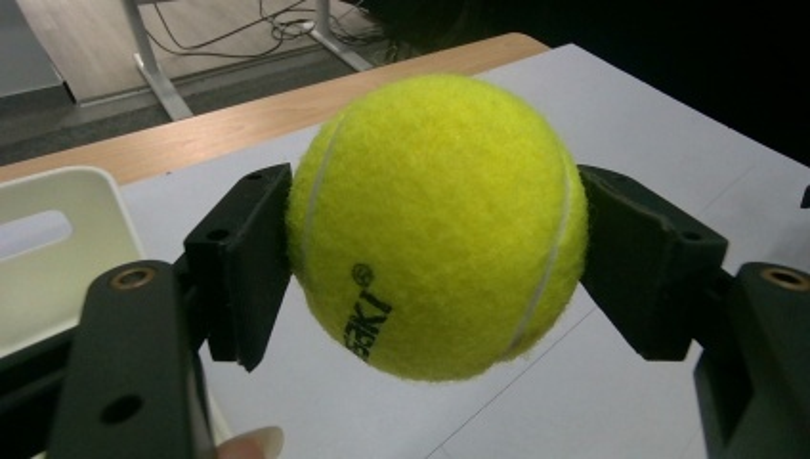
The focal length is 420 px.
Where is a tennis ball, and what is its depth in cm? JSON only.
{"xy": [436, 215], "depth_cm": 6.1}
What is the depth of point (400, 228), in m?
0.062
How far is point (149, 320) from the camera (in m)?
0.062
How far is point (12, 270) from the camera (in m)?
0.229
